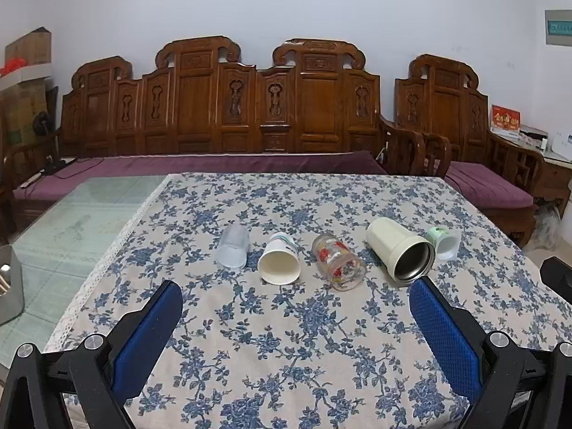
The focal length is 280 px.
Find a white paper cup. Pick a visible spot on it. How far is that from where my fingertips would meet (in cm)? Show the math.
Where the fingertips would meet: pixel (296, 274), depth ~ 13.1 cm
White paper cup: pixel (278, 265), depth ~ 46.3 cm
Ahead = object depth - fingertip depth = 46.3 - 13.1 = 33.2 cm
Right of the fingertips ~ -3.2 cm
Down from the fingertips ~ 7.3 cm
Total distance = sqrt(ahead**2 + right**2 + down**2) = sqrt(33.2**2 + (-3.2)**2 + 7.3**2) = 34.1 cm
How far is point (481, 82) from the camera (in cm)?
148.6
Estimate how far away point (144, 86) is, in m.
1.44
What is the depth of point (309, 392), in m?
0.29
